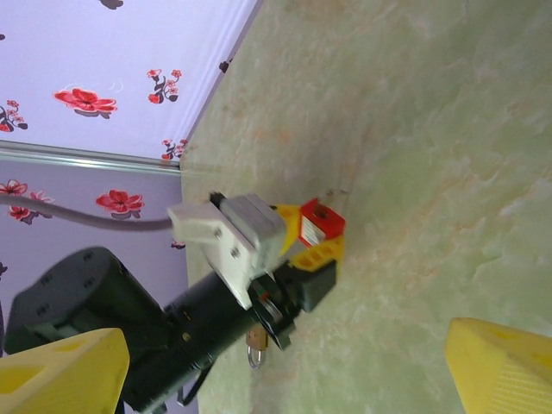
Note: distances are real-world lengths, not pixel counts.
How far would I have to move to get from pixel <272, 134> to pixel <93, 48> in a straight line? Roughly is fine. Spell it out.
forty centimetres
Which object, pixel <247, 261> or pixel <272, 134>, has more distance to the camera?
pixel <272, 134>
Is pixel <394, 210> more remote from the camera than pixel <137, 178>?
no
